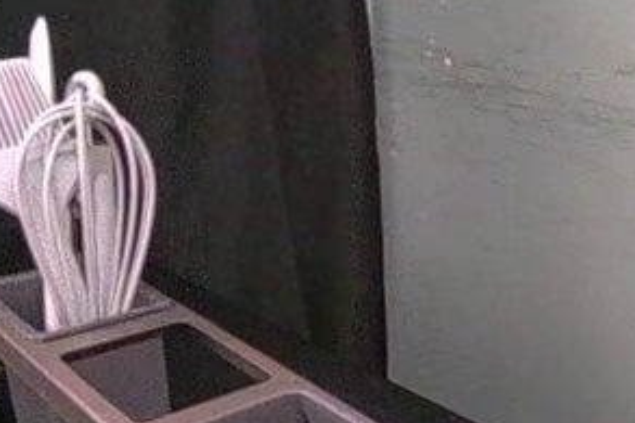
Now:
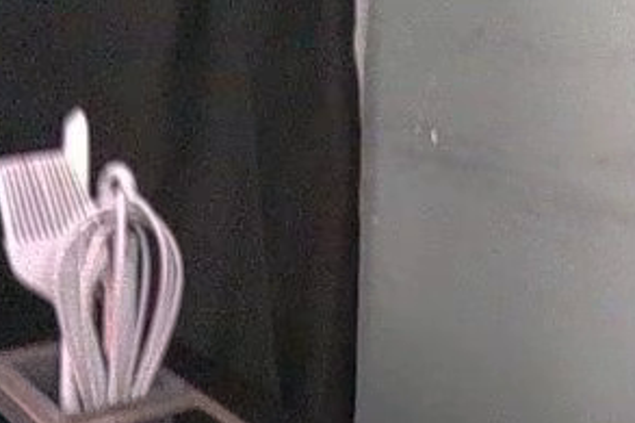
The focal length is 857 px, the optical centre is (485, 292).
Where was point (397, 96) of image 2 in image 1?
[407, 22]
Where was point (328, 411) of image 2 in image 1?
[359, 354]
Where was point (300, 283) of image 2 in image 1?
[321, 224]
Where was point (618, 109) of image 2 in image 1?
out of view
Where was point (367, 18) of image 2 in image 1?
out of view
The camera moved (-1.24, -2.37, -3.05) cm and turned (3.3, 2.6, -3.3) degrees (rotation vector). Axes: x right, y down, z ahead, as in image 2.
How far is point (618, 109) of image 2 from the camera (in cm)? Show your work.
In image 1: out of view, so can't triangulate
Depth: about 78.1 cm
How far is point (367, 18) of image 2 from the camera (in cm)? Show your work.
In image 1: out of view, so can't triangulate
Depth: about 96.1 cm
